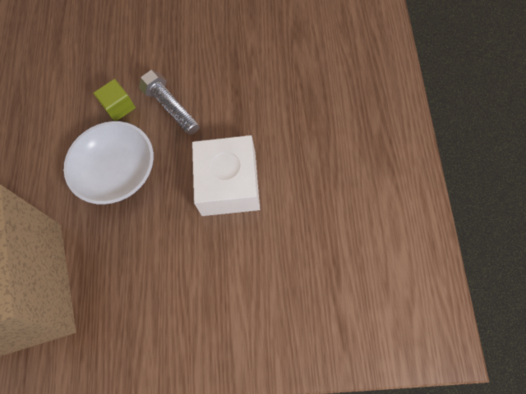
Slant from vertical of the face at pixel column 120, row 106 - 1 degree
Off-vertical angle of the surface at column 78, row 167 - 44 degrees
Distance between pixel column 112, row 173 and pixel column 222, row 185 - 13.3 centimetres
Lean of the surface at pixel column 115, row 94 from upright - 90 degrees
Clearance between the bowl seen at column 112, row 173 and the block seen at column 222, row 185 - 4.4 centimetres
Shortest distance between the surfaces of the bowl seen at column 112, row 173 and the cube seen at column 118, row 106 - 1.2 centimetres
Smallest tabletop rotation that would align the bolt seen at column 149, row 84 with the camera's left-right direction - 51 degrees
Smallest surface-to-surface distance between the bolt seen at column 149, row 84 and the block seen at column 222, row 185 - 2.6 centimetres
